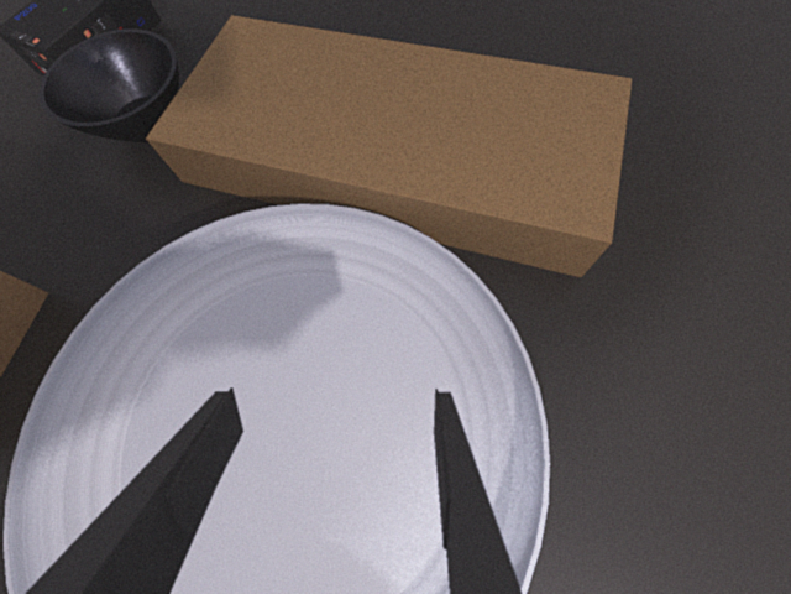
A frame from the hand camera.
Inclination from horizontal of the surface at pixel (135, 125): 62 deg
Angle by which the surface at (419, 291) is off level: 22 deg
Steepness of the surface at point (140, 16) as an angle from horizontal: 90 deg
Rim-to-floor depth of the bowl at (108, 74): 32 millimetres
